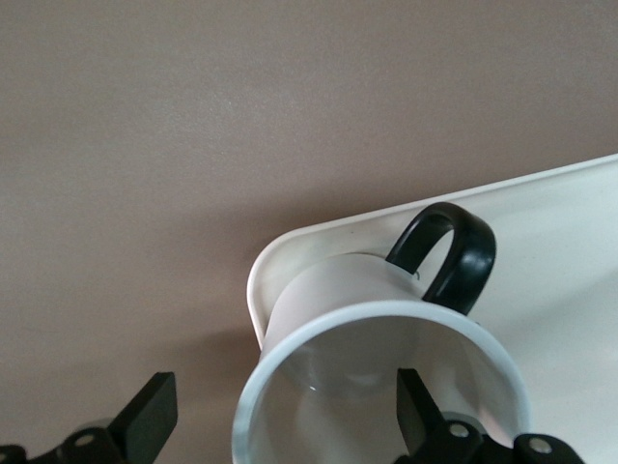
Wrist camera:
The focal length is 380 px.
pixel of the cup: (386, 337)
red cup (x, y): not visible
